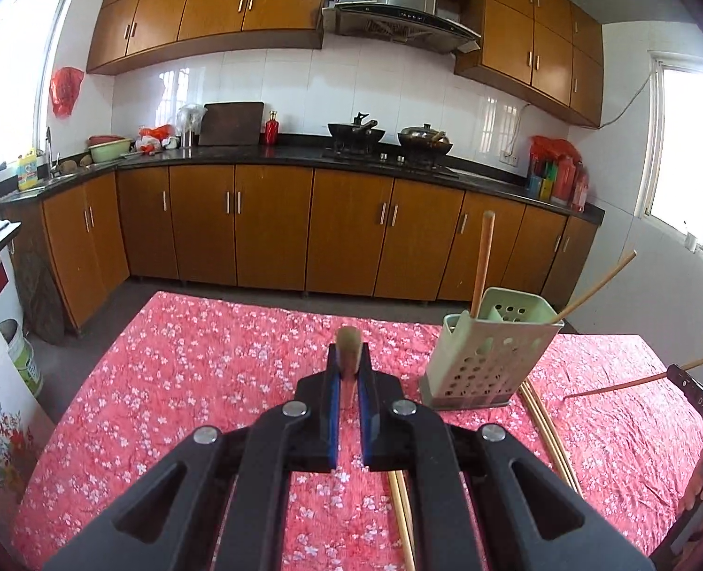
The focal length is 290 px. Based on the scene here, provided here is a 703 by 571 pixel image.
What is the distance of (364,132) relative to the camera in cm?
125.0

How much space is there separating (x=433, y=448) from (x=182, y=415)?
0.287m

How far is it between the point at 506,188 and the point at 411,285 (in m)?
0.830

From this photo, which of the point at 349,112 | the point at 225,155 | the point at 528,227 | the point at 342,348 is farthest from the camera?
the point at 349,112

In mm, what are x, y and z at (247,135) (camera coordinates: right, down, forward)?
(-628, -908, 1500)

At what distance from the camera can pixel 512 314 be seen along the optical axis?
0.981ft

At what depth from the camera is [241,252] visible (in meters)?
1.382

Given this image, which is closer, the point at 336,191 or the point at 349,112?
the point at 336,191

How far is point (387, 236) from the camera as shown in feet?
4.569

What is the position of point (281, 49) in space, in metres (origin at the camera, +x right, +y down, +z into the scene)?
(-0.426, -1.450, 1.291)

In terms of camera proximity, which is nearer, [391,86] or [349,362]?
[349,362]

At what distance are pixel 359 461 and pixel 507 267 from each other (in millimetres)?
1597

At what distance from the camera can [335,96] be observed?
1480mm

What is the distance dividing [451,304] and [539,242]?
67.2 cm

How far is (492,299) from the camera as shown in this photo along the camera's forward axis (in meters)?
0.297

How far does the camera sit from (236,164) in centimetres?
115.4

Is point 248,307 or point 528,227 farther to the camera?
point 528,227

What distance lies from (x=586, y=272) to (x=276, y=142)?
2249mm

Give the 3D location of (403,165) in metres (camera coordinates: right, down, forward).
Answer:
(0.257, -0.594, 1.330)

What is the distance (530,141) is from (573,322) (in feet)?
4.518

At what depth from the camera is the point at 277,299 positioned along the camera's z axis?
149.7cm

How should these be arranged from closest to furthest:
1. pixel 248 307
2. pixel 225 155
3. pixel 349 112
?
pixel 248 307 → pixel 225 155 → pixel 349 112

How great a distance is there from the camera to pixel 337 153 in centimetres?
139.1
